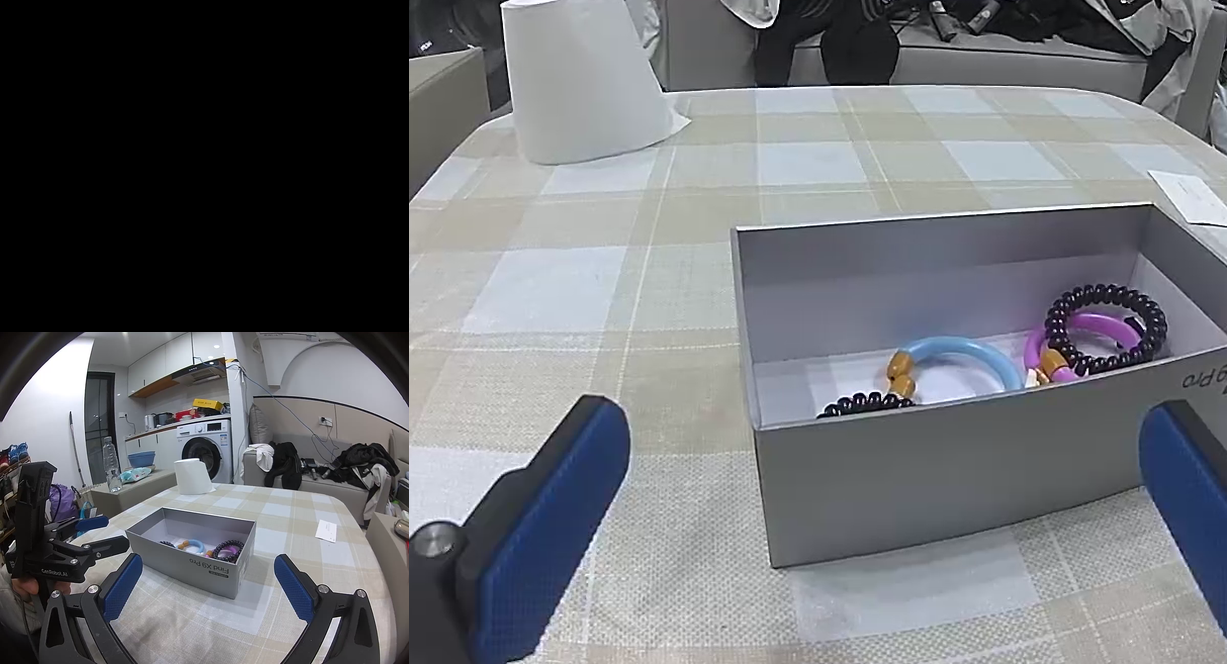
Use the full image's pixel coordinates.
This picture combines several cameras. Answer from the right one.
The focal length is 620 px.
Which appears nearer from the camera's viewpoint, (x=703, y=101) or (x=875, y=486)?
(x=875, y=486)

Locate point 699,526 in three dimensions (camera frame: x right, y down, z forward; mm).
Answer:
(-38, 63, 192)

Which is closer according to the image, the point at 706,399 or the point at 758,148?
the point at 706,399

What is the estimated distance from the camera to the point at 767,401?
237 mm

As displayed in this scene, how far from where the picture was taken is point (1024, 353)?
0.244 m

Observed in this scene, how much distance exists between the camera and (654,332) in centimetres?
26.9

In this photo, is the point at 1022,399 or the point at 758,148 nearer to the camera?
the point at 1022,399

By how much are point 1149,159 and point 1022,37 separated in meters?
0.947

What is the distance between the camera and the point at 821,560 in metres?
0.180

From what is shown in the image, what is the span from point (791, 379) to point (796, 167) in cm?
21.0

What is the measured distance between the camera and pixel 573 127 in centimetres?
40.1

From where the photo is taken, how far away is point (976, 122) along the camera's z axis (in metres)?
0.499

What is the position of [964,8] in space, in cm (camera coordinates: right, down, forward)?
(31.2, -70.2, 120.3)

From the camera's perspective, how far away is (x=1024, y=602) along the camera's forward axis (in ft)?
0.550

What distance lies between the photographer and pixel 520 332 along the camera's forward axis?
0.866 feet

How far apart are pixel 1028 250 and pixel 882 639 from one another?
16.0 centimetres

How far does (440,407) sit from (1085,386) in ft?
0.774
